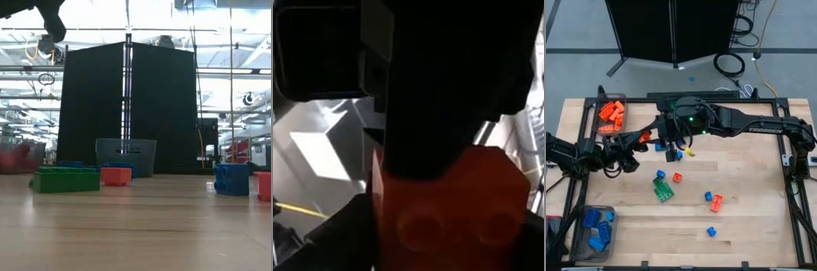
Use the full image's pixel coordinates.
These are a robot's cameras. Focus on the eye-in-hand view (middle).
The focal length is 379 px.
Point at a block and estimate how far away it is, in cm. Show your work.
Location: (449, 222)
Endpoints: (377, 228), (524, 223)
Apparent size = √((524 - 377)² + (228 - 223)²) = 147 px
Real size ≈ 3.2 cm
Distance = focal length · real size / apparent size = 379 · 3.2 / 147 = 8.3 cm
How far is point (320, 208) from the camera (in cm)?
243.4
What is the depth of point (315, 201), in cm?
240.7
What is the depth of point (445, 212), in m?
0.083
